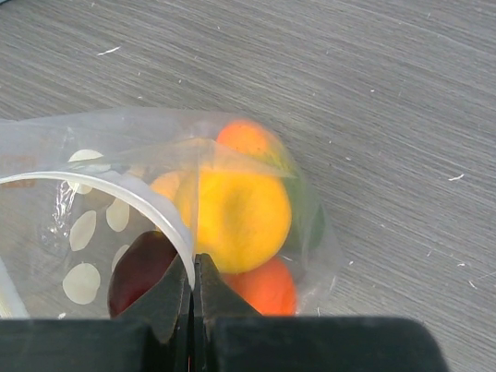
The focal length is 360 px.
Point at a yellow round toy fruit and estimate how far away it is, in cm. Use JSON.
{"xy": [243, 217], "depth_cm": 22.1}
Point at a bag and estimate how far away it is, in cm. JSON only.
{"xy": [48, 198], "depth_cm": 36.9}
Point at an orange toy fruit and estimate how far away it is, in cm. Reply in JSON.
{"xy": [268, 288], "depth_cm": 25.5}
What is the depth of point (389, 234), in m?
0.31
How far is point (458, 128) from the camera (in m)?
0.30
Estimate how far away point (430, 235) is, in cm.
30.2
